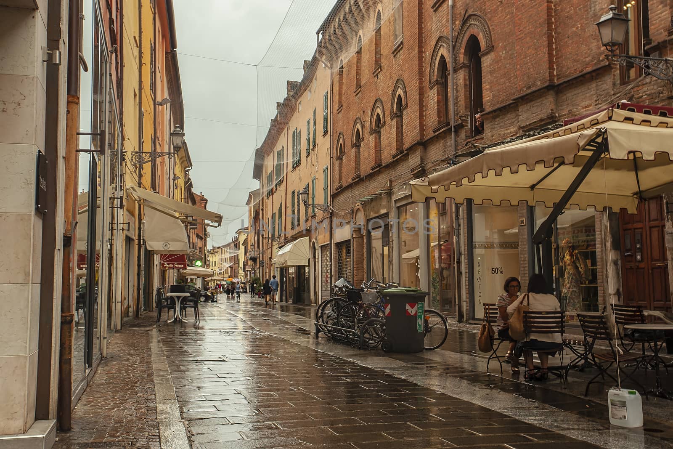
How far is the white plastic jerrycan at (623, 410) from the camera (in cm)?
517.2
